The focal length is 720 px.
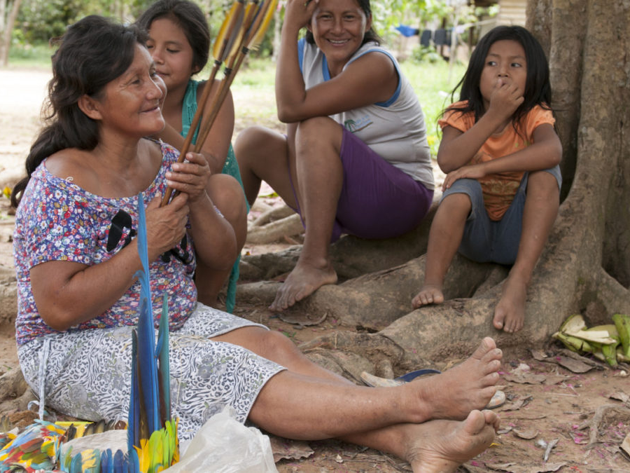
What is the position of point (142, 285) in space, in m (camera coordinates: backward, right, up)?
(-1.78, -0.43, -0.12)

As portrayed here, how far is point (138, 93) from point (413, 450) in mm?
1383

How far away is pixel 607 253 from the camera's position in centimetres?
382

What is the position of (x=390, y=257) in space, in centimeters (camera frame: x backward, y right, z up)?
(-402, 42, -12)

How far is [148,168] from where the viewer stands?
252 centimetres

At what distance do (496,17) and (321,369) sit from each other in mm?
18258

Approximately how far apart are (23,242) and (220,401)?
80 centimetres

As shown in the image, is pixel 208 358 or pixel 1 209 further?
pixel 1 209

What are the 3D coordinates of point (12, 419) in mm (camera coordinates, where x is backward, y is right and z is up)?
(-2310, -986, -597)

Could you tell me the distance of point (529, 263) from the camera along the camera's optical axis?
128 inches

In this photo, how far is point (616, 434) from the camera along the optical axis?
2.56 meters

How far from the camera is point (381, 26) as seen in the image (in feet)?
39.6

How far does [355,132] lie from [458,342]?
3.90 feet

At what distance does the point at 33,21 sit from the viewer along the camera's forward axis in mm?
25632

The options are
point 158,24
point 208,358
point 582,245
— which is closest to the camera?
point 208,358

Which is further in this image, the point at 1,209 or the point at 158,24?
the point at 1,209

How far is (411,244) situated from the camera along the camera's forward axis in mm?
4022

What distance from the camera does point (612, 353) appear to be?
10.6 ft

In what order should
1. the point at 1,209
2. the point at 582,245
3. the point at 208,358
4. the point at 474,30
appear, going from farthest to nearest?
the point at 474,30 → the point at 1,209 → the point at 582,245 → the point at 208,358

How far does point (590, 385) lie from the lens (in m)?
3.02

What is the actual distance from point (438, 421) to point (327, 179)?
5.36ft

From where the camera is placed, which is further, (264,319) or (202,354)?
(264,319)

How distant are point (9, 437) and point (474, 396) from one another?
1.34 meters
